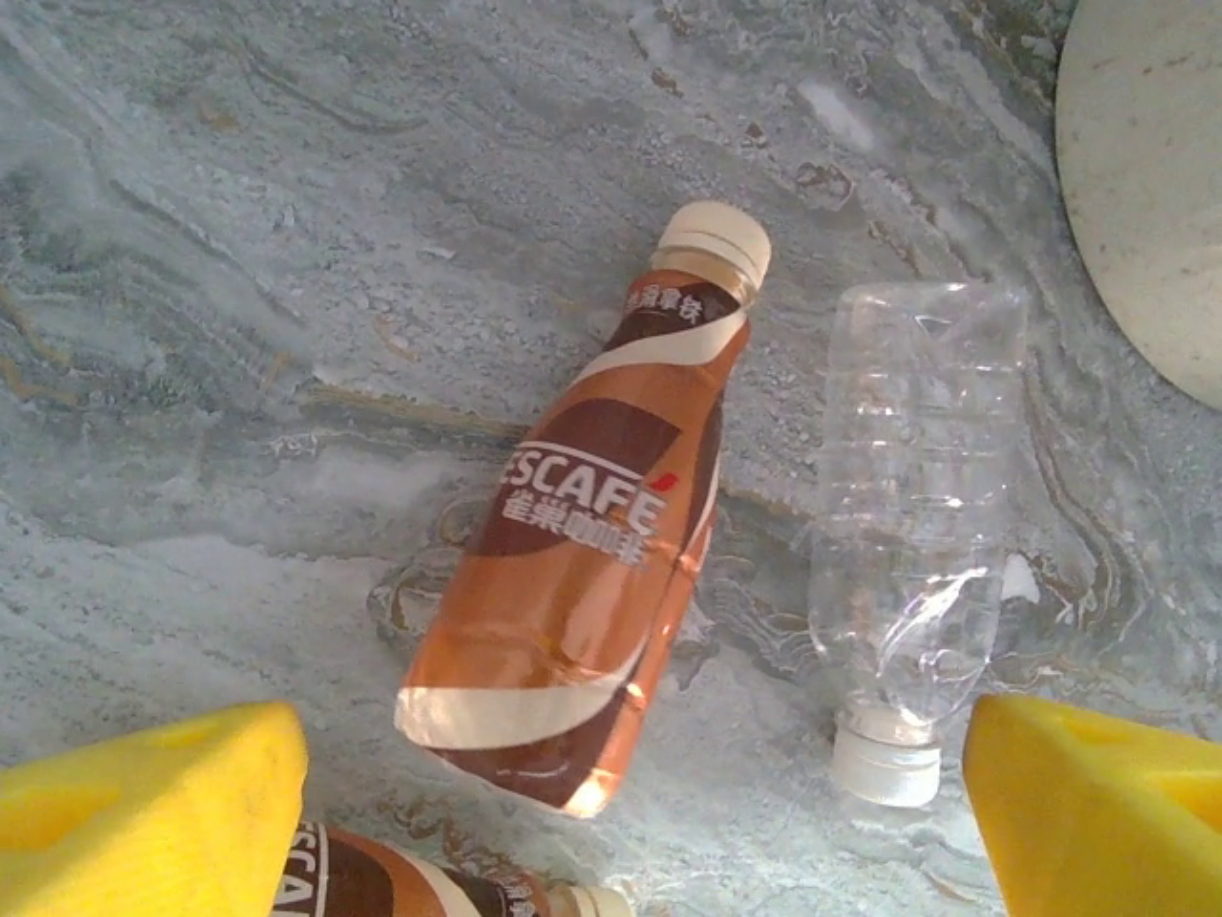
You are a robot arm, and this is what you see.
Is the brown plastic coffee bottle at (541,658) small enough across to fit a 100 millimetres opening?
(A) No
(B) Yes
(B) Yes
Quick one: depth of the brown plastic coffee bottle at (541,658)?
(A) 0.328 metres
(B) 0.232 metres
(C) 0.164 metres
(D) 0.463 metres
(C) 0.164 metres
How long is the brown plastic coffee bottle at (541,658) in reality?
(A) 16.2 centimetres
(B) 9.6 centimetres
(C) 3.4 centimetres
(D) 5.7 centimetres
(A) 16.2 centimetres
